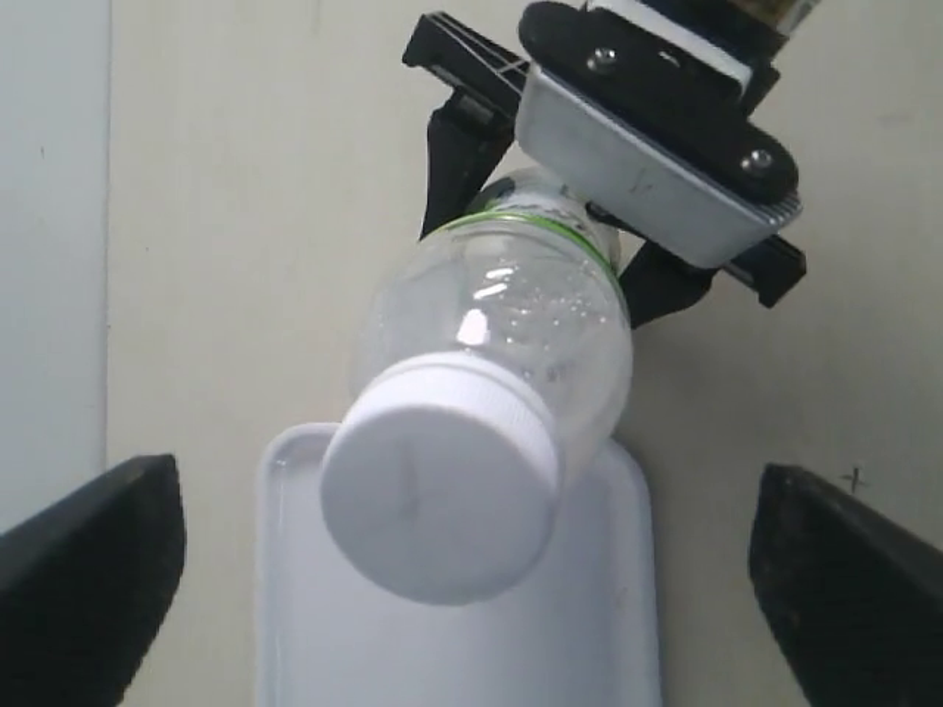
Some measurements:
Sideways distance, fingertips to the tray seen at column 288, row 617?
Options: left by 92 millimeters | right by 92 millimeters
left by 92 millimeters
How far back from the lens is the tray seen at column 288, row 617?
Options: 363 millimeters | 1363 millimeters | 703 millimeters
363 millimeters
gripper to the cap seen at column 438, row 479 move?? left right up down fwd back
Give it in millimeters.
Left by 6 millimeters, then up by 10 millimeters, then back by 5 millimeters
